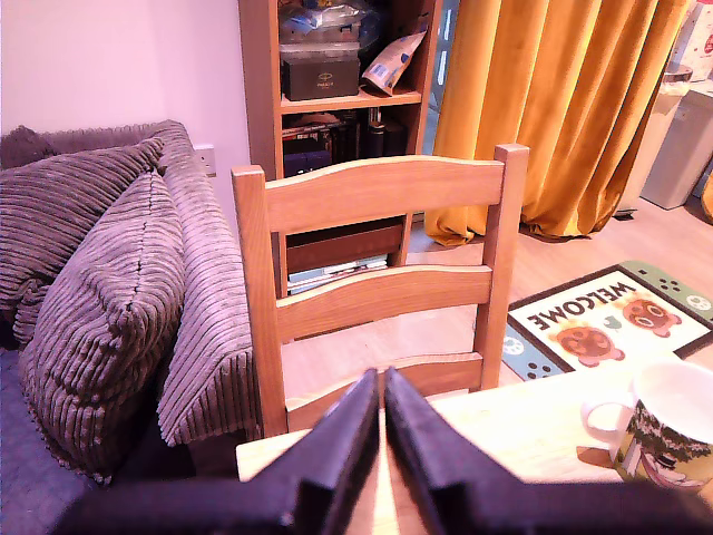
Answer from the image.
Compute the depth of the wooden chair at (x=380, y=290) in camera coordinates. Give it in metres. A rough figure will do. Answer in JSON.
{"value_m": 0.5}
Estimate depth: the surface at (x=70, y=293). Give it in metres. A rough figure will do. Answer in JSON.
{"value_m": 0.6}
I'm trying to figure out if the surface at (x=548, y=343) or the surface at (x=617, y=159) is closer to the camera. Which? Answer in JSON.
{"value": "surface at (x=548, y=343)"}
Compute the depth of the surface at (x=695, y=283) in camera coordinates. Give it in metres. A rough figure will do. Answer in JSON.
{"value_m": 1.8}
what depth is the surface at (x=148, y=125) at
Give it in metres. A rough figure will do. Answer in JSON.
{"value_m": 1.2}
Say the depth of the surface at (x=212, y=78). Give it in metres. A rough figure will do. Answer in JSON.
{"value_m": 1.2}
